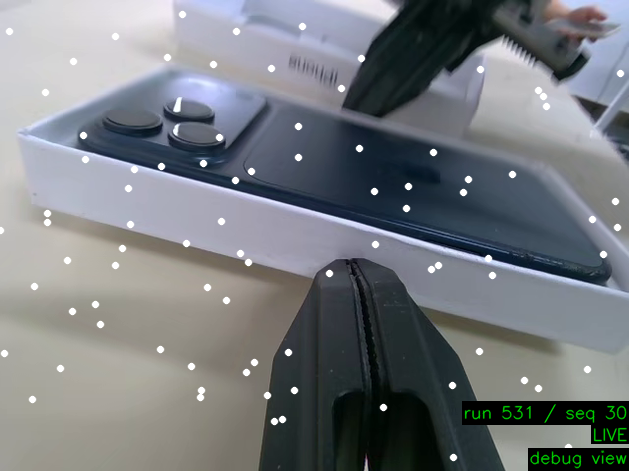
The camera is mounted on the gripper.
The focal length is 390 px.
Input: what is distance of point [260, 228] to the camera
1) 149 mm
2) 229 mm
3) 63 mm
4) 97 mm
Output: 4)
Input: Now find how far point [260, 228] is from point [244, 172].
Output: 18 mm
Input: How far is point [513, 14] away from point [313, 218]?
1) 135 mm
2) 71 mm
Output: 1)
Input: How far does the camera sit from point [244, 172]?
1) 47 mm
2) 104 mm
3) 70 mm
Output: 2)
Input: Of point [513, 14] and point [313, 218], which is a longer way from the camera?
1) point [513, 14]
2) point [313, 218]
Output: 1)
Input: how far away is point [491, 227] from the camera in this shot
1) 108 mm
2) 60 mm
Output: 1)
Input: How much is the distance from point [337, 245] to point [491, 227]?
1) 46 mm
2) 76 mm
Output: 1)
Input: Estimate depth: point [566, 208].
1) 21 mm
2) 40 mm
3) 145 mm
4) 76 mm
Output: 3)
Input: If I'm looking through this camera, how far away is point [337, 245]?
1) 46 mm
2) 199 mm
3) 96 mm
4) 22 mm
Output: 3)
